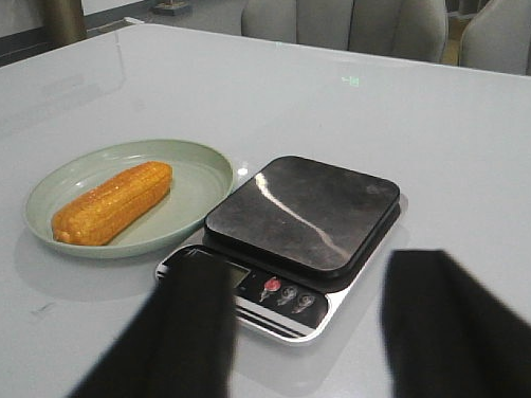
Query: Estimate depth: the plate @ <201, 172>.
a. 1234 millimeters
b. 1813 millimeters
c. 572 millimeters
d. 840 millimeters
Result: c
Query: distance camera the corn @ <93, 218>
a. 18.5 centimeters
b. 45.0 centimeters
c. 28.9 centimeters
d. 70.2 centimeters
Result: b
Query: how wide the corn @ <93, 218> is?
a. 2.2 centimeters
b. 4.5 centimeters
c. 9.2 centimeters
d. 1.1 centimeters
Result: b
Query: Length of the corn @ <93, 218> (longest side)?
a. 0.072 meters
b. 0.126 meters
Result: b
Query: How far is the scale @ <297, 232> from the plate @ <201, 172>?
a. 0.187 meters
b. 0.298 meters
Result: a
